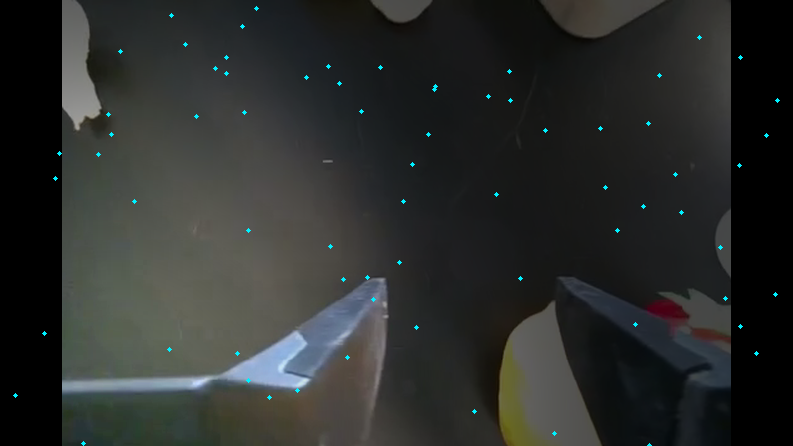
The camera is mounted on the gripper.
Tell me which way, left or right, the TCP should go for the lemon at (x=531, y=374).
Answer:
Right.
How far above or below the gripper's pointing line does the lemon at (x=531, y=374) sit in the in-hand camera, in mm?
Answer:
That's 64 millimeters down, gripper frame.
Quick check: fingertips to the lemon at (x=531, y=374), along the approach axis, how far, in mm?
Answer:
44 millimeters ahead.
